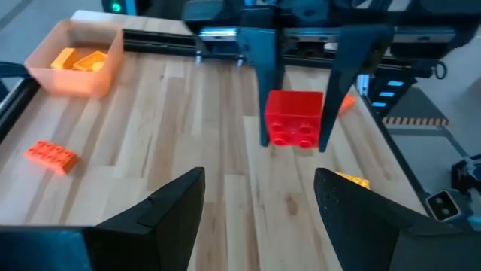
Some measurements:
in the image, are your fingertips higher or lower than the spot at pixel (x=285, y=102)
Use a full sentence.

In the image, the fingertips appear lower than the spot at pixel (x=285, y=102).

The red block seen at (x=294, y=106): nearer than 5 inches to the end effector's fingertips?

Yes

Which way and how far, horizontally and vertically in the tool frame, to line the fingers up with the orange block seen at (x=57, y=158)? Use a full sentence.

The sideways and vertical offset from the gripper's axis to the orange block seen at (x=57, y=158) is 11.4 inches to the left and 3.9 inches down.

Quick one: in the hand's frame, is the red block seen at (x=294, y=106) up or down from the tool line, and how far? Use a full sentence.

For the arm to point straight at the red block seen at (x=294, y=106), its up/down shift in the end effector's frame is 0.9 inches up.

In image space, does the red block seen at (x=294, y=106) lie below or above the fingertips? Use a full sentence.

The red block seen at (x=294, y=106) appears above the fingertips in the picture.

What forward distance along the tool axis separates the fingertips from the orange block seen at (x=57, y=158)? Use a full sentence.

Counting only the direction the gripper points, the orange block seen at (x=57, y=158) is ahead of the jaw tips by 9.2 inches.

